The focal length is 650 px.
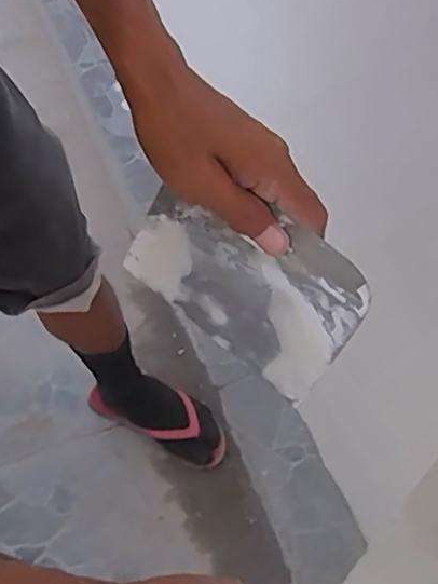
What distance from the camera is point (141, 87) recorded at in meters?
0.35

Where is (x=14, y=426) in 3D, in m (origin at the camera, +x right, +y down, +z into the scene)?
(-0.341, 0.225, 1.108)

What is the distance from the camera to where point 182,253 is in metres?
0.40

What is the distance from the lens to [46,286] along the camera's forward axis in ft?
2.19

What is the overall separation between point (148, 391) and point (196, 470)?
0.15 meters

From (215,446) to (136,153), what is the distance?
66.6 centimetres

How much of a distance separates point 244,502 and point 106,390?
28.0cm

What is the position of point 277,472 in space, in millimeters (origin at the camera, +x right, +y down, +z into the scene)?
(95, 290, 1047)

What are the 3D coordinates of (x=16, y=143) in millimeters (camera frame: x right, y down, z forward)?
(-178, -131, 581)

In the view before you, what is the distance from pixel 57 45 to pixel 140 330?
89.6 cm

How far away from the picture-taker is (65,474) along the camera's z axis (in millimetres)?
1063

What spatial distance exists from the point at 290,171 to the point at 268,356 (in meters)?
0.11

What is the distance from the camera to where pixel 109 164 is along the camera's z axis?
55.53 inches

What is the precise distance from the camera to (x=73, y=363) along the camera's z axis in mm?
1134

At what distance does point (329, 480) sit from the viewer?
3.323 feet

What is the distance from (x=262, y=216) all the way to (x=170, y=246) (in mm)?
72

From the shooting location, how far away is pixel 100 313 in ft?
2.76

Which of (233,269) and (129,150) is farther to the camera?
(129,150)

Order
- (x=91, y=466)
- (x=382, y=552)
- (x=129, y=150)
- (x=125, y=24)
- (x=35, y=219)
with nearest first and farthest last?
(x=125, y=24) → (x=35, y=219) → (x=382, y=552) → (x=91, y=466) → (x=129, y=150)

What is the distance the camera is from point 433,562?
0.42 meters

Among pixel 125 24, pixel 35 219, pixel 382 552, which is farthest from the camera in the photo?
pixel 382 552

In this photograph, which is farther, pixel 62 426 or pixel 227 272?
pixel 62 426

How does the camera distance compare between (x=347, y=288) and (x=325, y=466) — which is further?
(x=325, y=466)
